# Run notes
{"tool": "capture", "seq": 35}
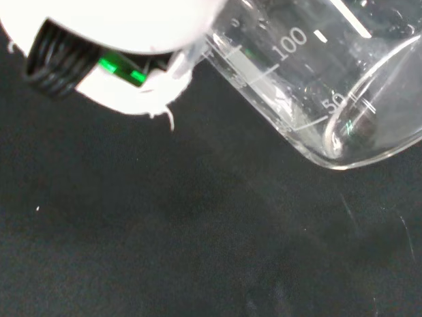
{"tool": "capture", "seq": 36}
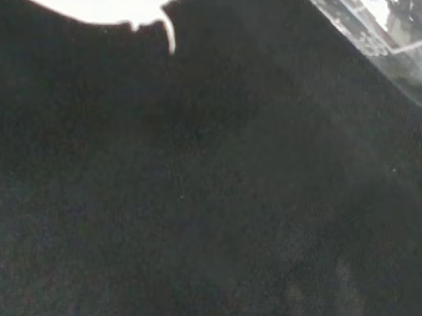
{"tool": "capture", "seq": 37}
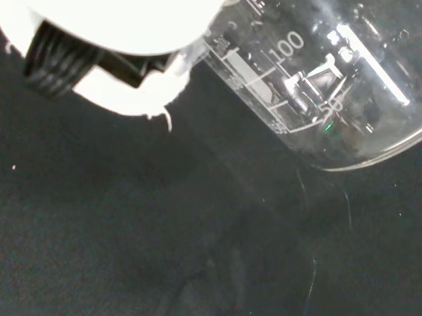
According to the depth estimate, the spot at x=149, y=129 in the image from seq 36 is 9.6 inches from the camera.
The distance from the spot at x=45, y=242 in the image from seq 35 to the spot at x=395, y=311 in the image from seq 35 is 8.1 inches.
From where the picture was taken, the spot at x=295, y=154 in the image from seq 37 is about 11.1 inches away.
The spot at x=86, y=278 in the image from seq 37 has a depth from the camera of 9.7 inches.
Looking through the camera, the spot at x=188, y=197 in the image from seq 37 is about 10.3 inches away.
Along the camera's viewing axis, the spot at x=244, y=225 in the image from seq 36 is 9.9 inches out.
